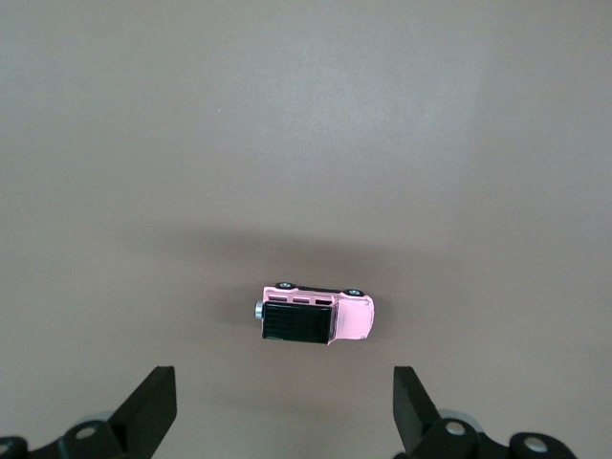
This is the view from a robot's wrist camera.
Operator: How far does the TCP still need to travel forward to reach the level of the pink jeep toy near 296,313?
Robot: About 22.3 cm, forward only.
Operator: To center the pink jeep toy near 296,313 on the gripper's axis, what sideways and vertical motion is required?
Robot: Move 0.3 cm to the left and 4.1 cm down.
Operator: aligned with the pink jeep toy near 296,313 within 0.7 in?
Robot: no
